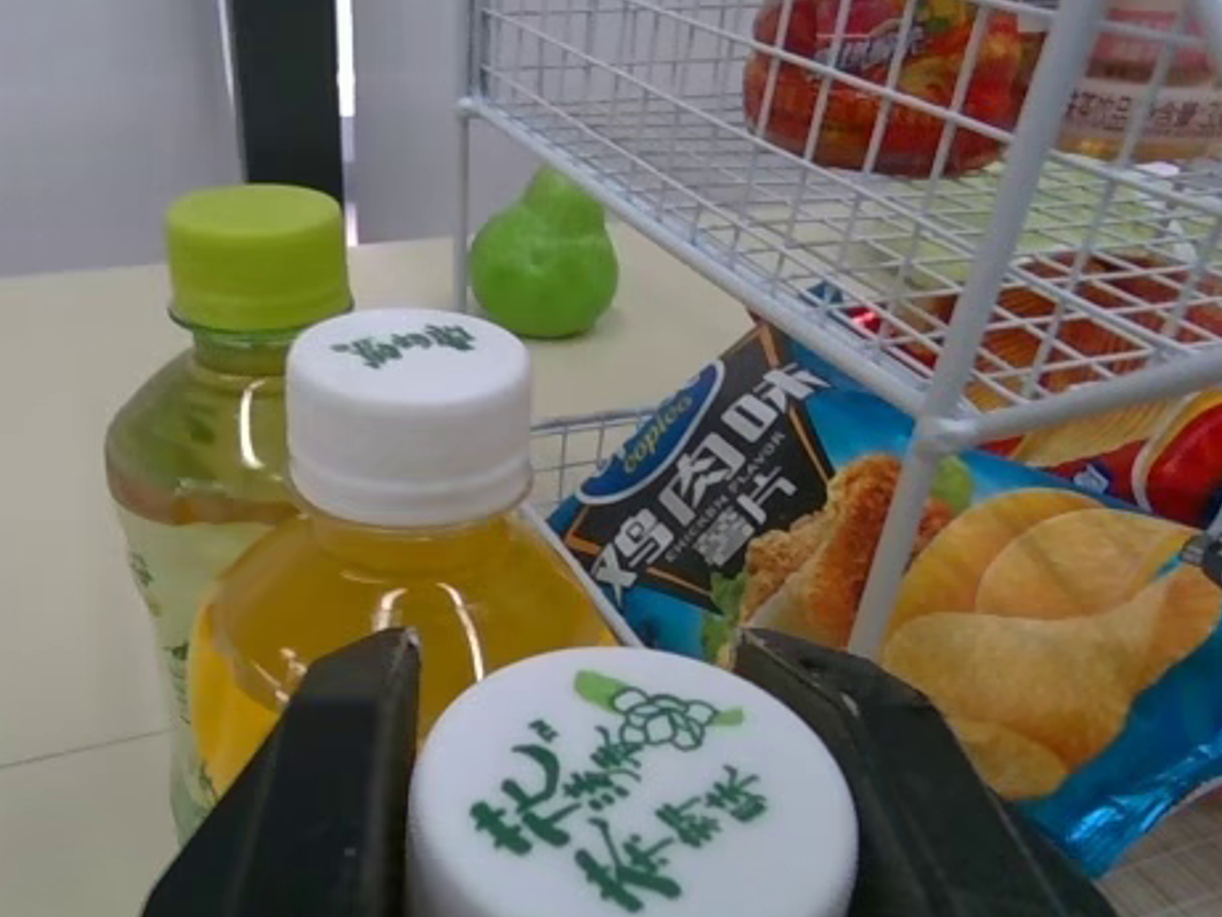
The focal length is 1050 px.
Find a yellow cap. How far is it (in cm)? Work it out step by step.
Pixel: (255, 250)
Edge pixels: (170, 258), (343, 258)
Size in the image = 343 - 170 = 173 px
Real size ≈ 2.8 cm
Depth = focal length * real size / size in the image = 1050 * 2.8 / 173 = 17.0 cm
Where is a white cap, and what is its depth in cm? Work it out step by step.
Pixel: (632, 852)
Edge pixels: (406, 893), (849, 893)
Size in the image = 849 - 406 = 443 px
Real size ≈ 2.9 cm
Depth = focal length * real size / size in the image = 1050 * 2.9 / 443 = 6.9 cm
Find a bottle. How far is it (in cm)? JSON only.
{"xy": [197, 449], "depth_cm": 17.2}
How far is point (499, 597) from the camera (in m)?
0.119
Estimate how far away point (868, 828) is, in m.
0.070
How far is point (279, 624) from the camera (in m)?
0.121
